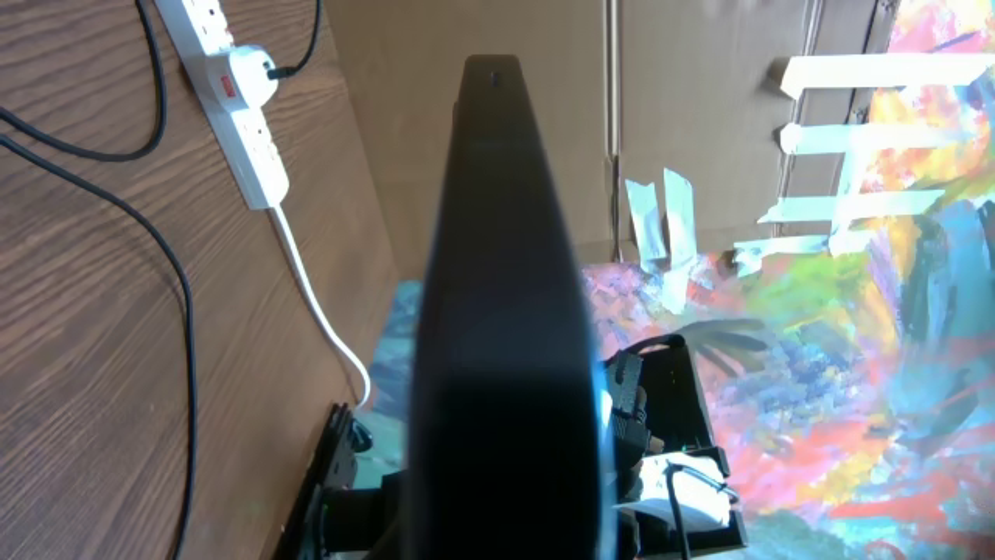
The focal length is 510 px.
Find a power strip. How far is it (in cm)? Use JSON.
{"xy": [226, 67], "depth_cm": 42.8}
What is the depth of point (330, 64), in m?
0.782
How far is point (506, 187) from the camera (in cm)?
7.0
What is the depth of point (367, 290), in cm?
83.7
